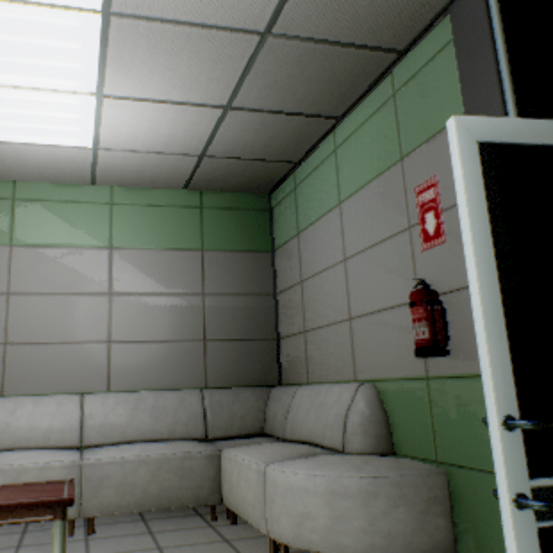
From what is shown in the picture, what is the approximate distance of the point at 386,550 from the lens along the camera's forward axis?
335 cm

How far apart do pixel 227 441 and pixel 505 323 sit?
3971 mm

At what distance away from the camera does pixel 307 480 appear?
11.8 feet

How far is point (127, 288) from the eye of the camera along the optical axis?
5945 millimetres

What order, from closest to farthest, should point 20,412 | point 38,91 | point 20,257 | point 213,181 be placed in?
1. point 38,91
2. point 20,412
3. point 20,257
4. point 213,181

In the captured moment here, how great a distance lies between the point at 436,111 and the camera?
365 centimetres

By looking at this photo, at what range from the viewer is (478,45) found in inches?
127

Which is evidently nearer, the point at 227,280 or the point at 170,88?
the point at 170,88

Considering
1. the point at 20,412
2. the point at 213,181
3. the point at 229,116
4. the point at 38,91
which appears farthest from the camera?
the point at 213,181

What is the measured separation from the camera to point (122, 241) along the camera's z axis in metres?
6.02

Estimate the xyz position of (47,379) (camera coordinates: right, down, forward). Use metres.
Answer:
(-2.27, 0.99, 5.53)

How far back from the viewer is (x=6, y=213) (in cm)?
567

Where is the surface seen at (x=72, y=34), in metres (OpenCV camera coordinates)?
(-1.29, -1.52, 3.42)

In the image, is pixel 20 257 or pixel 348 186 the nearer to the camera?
pixel 348 186

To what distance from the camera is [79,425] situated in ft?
17.4

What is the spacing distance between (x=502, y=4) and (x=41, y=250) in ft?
15.2

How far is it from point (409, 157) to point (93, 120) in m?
2.54

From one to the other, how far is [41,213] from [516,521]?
5.31 m

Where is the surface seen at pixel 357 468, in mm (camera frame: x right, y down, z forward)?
(468, 1128, 3514)

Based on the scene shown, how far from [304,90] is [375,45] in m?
0.70

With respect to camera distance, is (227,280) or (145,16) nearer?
(145,16)

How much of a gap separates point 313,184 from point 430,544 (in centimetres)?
327

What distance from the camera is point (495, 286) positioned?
189 cm
